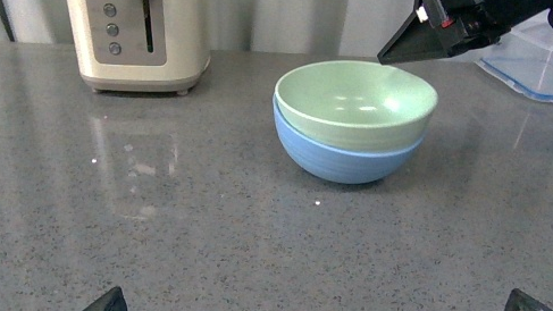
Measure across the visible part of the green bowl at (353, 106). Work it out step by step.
Actual size ≈ 13.1 cm
Edge pixels: (276, 97), (432, 113)
Size in pixels = √((432 − 276)² + (113 − 97)²) = 157 px
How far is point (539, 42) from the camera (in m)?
0.622
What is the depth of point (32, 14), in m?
0.762
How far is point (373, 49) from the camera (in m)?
0.793
